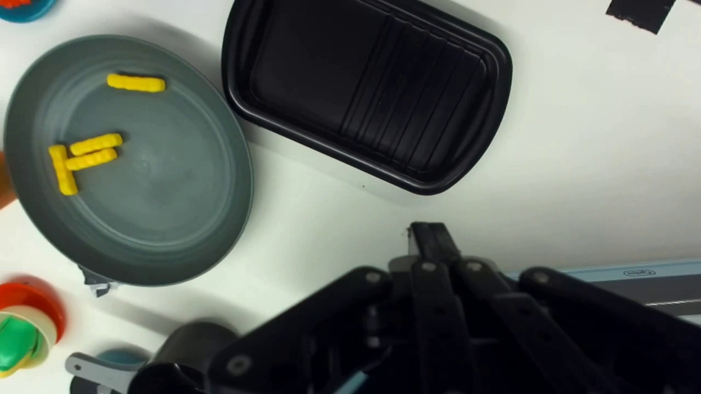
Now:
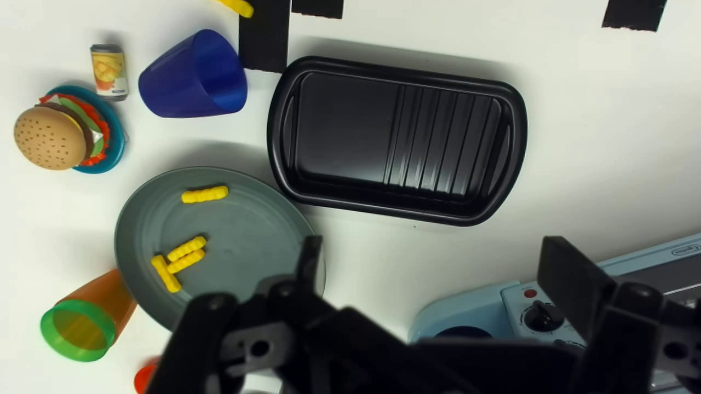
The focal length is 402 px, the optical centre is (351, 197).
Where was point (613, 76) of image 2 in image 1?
[604, 70]
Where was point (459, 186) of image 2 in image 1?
[423, 148]
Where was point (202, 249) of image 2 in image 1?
[115, 150]
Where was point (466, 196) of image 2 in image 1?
[427, 163]
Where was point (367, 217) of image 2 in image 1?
[314, 161]
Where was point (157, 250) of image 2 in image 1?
[61, 138]
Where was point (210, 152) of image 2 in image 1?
[156, 37]
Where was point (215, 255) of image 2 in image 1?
[128, 161]
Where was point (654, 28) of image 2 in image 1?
[655, 30]
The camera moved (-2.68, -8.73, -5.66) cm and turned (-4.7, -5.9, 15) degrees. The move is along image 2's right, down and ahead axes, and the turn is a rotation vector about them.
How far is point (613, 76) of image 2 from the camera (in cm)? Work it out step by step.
Match in image 1: (604, 70)
Lens distortion: small
Without the rotation = (604, 70) rotated by (4.7, 5.9, -15) degrees = (625, -52)
Disparity in y = -52 - 76 = -128 px
Pixels from centre = -52 - 197 = -249 px
Depth = (focal length * move down - pixels from centre * move ahead) / disparity = (402 * (-8.73) - (-249) * (-5.66)) / (-128) = (-3509.46 - 1409.34) / (-128) = -4918.8 / (-128) = 38.4 cm
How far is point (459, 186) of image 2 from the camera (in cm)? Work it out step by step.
Match in image 1: (423, 148)
Lens distortion: small
Without the rotation = (423, 148) rotated by (4.7, 5.9, -15) degrees = (447, 90)
Disparity in y = 90 - 186 = -96 px
Pixels from centre = 90 - 197 = -107 px
Depth = (focal length * move down - pixels from centre * move ahead) / disparity = (402 * (-8.73) - (-107) * (-5.66)) / (-96) = (-3509.46 - 605.62) / (-96) = -4115.08 / (-96) = 42.9 cm
